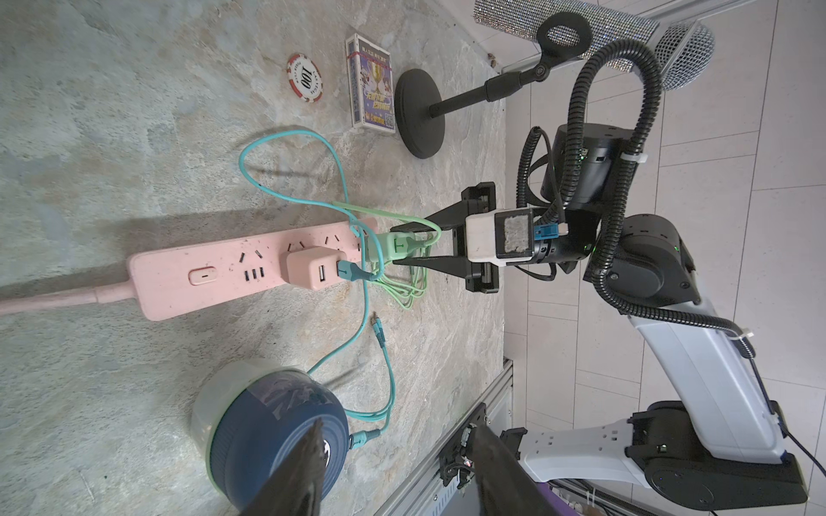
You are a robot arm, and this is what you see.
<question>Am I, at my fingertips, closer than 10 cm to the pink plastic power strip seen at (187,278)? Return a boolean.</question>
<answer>False</answer>
